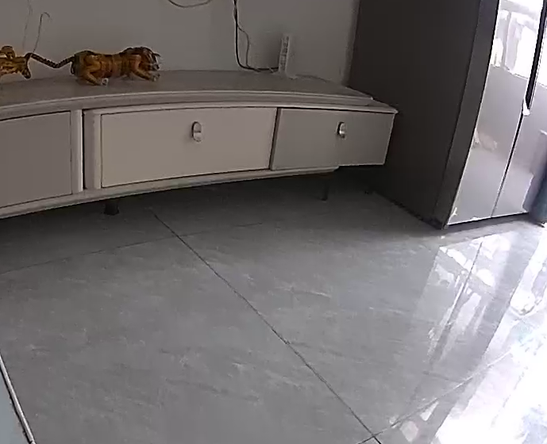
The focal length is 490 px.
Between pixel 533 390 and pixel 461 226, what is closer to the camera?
pixel 533 390

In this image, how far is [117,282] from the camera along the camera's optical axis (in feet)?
3.70

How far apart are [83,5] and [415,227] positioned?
1368 millimetres

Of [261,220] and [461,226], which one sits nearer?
[261,220]

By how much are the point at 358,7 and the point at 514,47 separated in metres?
0.66

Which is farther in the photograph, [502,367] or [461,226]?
[461,226]

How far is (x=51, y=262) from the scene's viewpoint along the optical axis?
1.15 meters

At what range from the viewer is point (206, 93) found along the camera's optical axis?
4.435 feet

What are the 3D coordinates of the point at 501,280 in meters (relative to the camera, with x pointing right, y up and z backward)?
(0.827, -0.159, -1.616)

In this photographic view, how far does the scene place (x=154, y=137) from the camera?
4.277 ft

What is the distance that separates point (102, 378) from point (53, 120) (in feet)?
2.12

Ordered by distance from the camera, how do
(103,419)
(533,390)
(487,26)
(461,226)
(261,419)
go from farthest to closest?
(461,226), (487,26), (533,390), (261,419), (103,419)

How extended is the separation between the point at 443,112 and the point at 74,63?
1.26 metres

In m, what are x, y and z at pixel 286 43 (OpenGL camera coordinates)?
(0.075, 0.663, -1.730)

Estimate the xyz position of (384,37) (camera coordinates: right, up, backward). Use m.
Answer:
(0.479, 0.760, -1.866)

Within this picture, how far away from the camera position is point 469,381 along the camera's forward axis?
1070mm

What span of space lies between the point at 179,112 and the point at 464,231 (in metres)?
1.26

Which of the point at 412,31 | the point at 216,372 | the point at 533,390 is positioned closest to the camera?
the point at 216,372

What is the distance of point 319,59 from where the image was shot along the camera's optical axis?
1.93 meters

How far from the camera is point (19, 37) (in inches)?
46.46

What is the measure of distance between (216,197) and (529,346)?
3.689ft

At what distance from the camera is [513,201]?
7.049ft

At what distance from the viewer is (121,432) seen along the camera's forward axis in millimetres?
731
